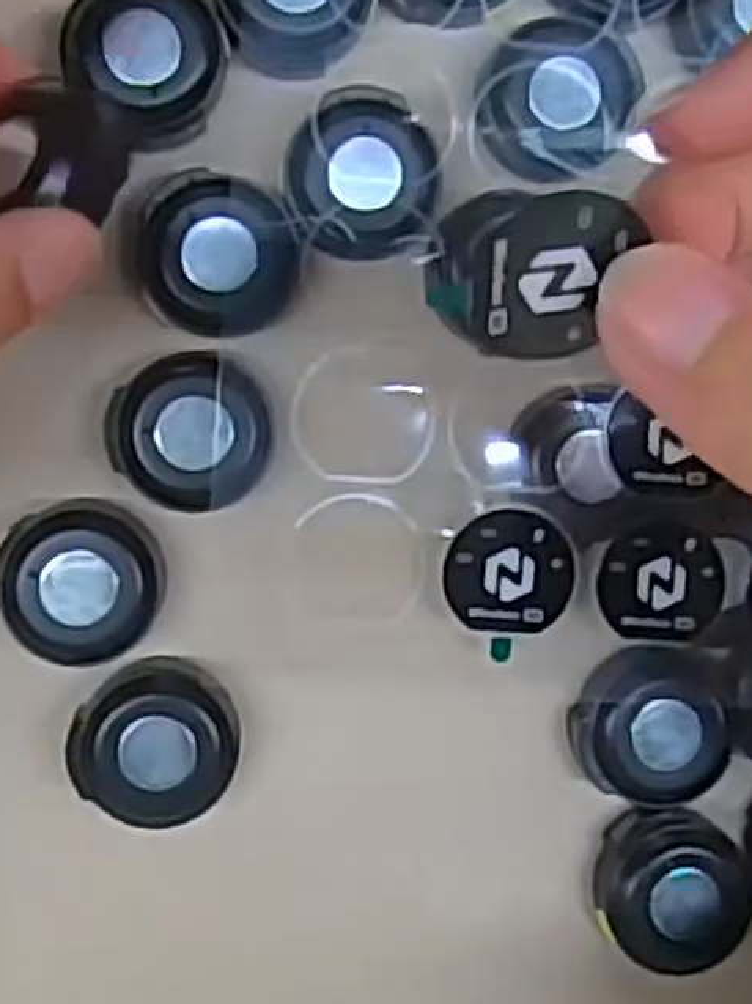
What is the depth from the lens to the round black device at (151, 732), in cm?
22.7
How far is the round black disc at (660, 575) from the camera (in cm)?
22.9
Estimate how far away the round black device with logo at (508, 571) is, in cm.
22.6
